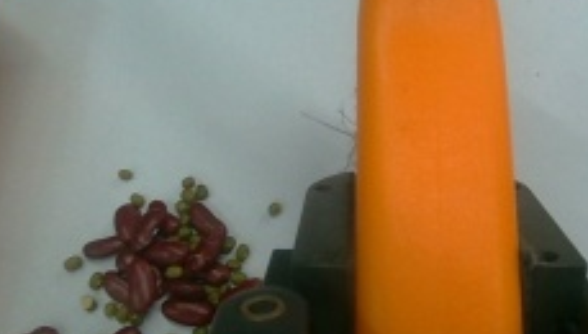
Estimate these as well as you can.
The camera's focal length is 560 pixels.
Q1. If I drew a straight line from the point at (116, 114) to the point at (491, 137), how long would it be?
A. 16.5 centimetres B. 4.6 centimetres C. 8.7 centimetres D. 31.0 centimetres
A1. A

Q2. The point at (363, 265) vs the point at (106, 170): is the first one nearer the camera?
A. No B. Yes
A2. B

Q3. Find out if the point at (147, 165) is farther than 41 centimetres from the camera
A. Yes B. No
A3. B

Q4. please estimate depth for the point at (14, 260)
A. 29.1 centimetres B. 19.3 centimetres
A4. B

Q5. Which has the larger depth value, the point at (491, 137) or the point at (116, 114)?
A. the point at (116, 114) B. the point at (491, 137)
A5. A

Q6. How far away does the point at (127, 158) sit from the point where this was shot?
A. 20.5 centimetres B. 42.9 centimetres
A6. A

